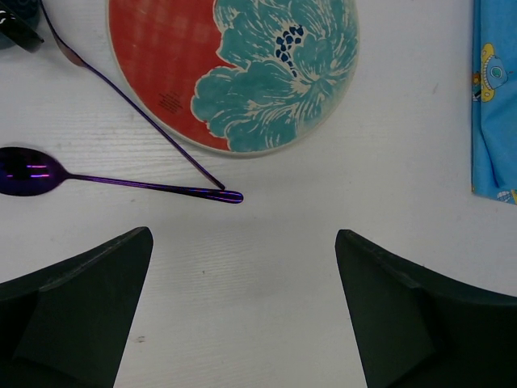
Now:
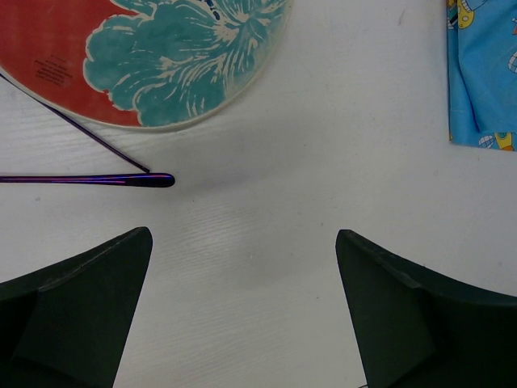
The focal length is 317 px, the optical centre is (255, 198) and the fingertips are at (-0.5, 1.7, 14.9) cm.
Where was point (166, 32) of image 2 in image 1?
[254, 82]
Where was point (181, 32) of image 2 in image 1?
[266, 83]
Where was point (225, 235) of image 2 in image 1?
[276, 250]
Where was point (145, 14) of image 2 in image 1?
[241, 68]
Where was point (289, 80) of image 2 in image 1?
[343, 128]
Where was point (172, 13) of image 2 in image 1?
[261, 69]
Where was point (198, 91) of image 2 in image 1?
[274, 129]
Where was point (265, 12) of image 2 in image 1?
[332, 75]
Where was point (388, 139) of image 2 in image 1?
[419, 185]
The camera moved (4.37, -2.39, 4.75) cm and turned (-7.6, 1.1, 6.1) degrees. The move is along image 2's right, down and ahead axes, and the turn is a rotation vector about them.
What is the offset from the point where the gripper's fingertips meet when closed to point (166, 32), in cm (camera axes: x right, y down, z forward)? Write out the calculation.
Match in image 1: (254, 82)
Lens distortion: small
With the camera's turn undone = (254, 82) rotated by (7.6, -1.1, -6.1) degrees = (232, 33)
Disparity in x = 232 - 166 = 66 px
Pixels from centre = 232 - 255 = -23 px
Depth = (focal length * move right - pixels from centre * move ahead) / disparity = (317 * 4.37 - (-23) * 4.75) / 66 = (1385.29 - (-109.25)) / 66 = 1494.54 / 66 = 22.6 cm
Right of the camera: about -6.5 cm
Down from the camera: about -11.9 cm
Offset = (right, down, depth) - fingertips = (-6.5, -11.9, 22.6) - (-0.5, 1.7, 14.9) = (-6.0, -13.6, 7.7) cm
Between the fingers? no
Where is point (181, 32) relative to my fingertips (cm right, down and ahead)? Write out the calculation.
Match in image 1: (266, 83)
Lens distortion: small
With the camera's turn undone = (266, 83) rotated by (7.6, -1.1, -6.1) degrees = (245, 33)
Disparity in x = 245 - 181 = 64 px
Pixels from centre = 245 - 255 = -10 px
Depth = (focal length * move right - pixels from centre * move ahead) / disparity = (317 * 4.37 - (-10) * 4.75) / 64 = (1385.29 - (-47.5)) / 64 = 1432.79 / 64 = 22.4 cm
Right of the camera = (x - centre x) * depth / focal length = (181 - 255) * 22.4 / 317 = -5.2 cm
Down from the camera = (y - centre y) * depth / focal length = (32 - 198) * 22.4 / 317 = -11.7 cm
Offset = (right, down, depth) - fingertips = (-5.2, -11.7, 22.4) - (-0.5, 1.7, 14.9) = (-4.7, -13.4, 7.5) cm
Between the fingers? no
